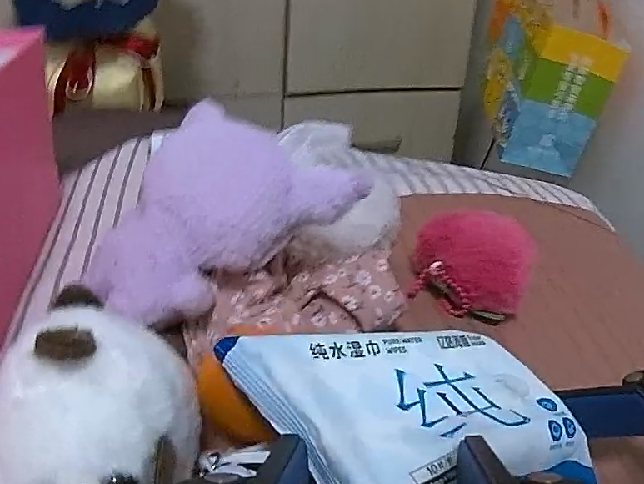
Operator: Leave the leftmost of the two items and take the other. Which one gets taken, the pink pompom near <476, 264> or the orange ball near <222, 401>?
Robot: the pink pompom
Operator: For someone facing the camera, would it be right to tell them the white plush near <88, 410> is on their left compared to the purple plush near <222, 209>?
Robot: no
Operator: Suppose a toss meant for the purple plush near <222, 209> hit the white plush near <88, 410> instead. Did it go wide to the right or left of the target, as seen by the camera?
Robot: left
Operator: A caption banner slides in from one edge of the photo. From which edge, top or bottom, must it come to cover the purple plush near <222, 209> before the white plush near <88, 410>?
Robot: top
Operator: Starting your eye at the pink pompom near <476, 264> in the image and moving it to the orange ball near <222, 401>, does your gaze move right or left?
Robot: left
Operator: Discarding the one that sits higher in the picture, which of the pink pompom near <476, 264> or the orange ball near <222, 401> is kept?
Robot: the orange ball
